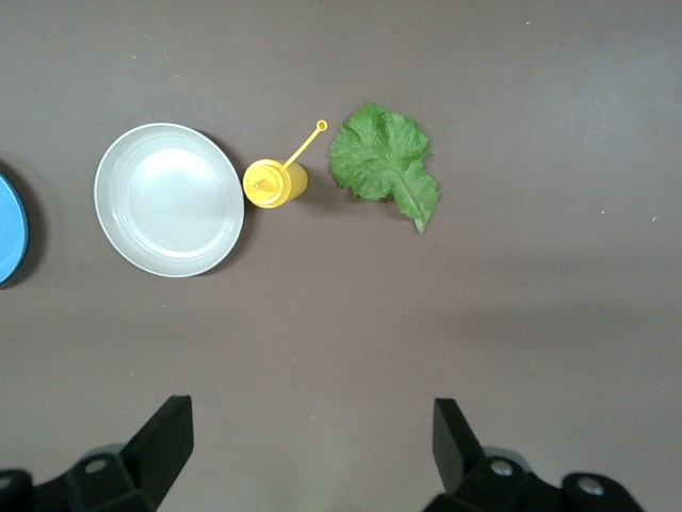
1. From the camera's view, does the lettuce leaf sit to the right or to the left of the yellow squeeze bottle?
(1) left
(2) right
(2) right
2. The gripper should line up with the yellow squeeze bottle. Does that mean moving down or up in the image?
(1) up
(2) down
(1) up
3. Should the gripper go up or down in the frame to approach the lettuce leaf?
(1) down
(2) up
(2) up
